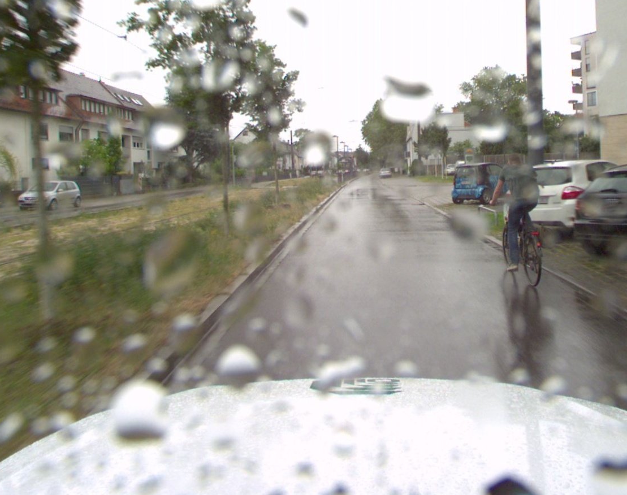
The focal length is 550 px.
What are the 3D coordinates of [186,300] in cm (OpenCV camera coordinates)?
(-133, 53, 610)

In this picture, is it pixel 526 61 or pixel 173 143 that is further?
pixel 173 143

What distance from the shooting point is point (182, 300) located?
241 inches

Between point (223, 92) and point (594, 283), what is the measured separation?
7.04 m

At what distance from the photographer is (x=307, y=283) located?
290 inches

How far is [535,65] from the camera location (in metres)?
14.0

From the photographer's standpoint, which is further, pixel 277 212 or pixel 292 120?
pixel 292 120

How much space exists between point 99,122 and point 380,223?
4271 cm

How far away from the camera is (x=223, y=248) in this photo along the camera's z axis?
30.7 feet

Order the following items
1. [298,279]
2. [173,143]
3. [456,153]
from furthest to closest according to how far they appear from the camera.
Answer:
[456,153] → [173,143] → [298,279]

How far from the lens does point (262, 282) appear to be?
7491 millimetres

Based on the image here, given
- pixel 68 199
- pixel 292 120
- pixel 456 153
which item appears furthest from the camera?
pixel 456 153

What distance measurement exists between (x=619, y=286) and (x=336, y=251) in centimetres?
481

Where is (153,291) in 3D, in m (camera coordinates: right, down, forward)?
(-1.53, 0.39, 5.53)

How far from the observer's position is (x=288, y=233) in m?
12.2

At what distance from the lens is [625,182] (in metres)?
7.86

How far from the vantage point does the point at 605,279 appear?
23.0 ft

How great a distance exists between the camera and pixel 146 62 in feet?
33.5

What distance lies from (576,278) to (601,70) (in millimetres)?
19395

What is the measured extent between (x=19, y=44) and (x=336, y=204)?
18933mm

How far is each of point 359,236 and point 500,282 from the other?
5.15 meters

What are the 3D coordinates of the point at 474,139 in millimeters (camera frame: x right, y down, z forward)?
(23323, -15450, 76311)

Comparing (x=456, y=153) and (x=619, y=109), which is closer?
(x=619, y=109)
